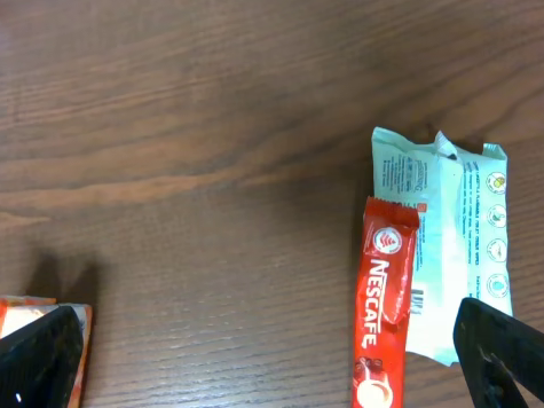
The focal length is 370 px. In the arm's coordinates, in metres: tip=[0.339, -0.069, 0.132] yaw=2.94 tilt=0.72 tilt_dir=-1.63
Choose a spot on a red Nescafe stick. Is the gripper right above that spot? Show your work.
Red Nescafe stick: pixel (384, 305)
Spot straight below the gripper: (286, 319)
Error right in the image ≈ 0.054 m
Error up in the image ≈ 0.008 m
Image right, in the arm's axes = (cos(yaw), sin(yaw)) = (cos(2.94), sin(2.94)) = (-0.980, 0.200)
Image up, in the arm's axes = (-sin(yaw), cos(yaw)) = (-0.200, -0.980)
Move = error right × image right + error up × image up = 0.054 × (-0.980, 0.200) + 0.008 × (-0.200, -0.980) = (-0.055, 0.003) m
New position = tip + move = (0.339, -0.069) + (-0.055, 0.003) = (0.284, -0.066) m
Distance to move = √((-0.055)² + 0.003²) = 0.055 m
Lined up (within 0.02 m)? 0.055 ≥ 0.02, so no
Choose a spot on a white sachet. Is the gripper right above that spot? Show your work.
White sachet: pixel (465, 225)
Spot straight below the gripper: (286, 319)
Error right in the image ≈ 0.102 m
Error up in the image ≈ 0.051 m
Image right, in the arm's axes = (cos(yaw), sin(yaw)) = (cos(2.94), sin(2.94)) = (-0.980, 0.200)
Image up, in the arm's axes = (-sin(yaw), cos(yaw)) = (-0.200, -0.980)
Move = error right × image right + error up × image up = 0.102 × (-0.980, 0.200) + 0.051 × (-0.200, -0.980) = (-0.110, -0.030) m
New position = tip + move = (0.339, -0.069) + (-0.110, -0.030) = (0.229, -0.099) m
Distance to move = √((-0.110)² + (-0.030)²) = 0.114 m
Lined up (within 0.02 m)? 0.114 ≥ 0.02, so no
